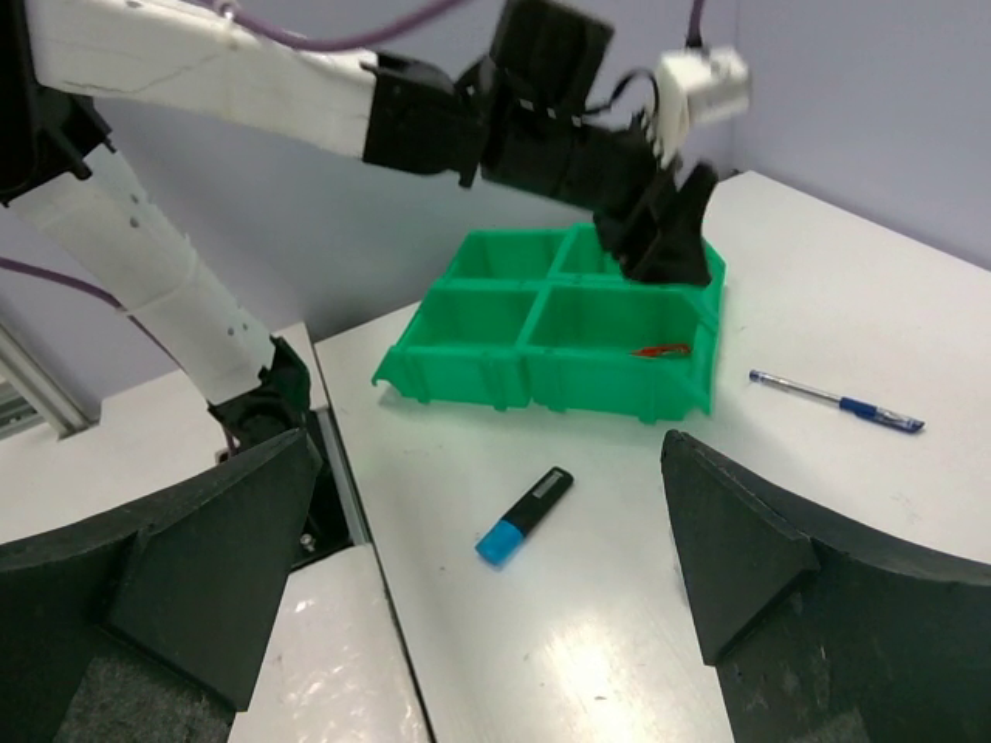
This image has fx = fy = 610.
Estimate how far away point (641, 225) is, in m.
0.432
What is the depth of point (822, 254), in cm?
72.4
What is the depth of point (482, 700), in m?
0.412
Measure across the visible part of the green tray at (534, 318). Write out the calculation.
Real size ≈ 32.5 cm
Opposite edges: (421, 304), (717, 334)
Apparent size = √((717 − 421)² + (334 − 304)²) = 298 px
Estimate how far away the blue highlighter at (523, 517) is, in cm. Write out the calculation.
Real size ≈ 10.4 cm
Opposite edges: (485, 559), (566, 472)
Apparent size = √((566 − 485)² + (559 − 472)²) = 119 px
Depth = focal length × real size / apparent size = 610 × 10.4 / 119 = 53.3 cm
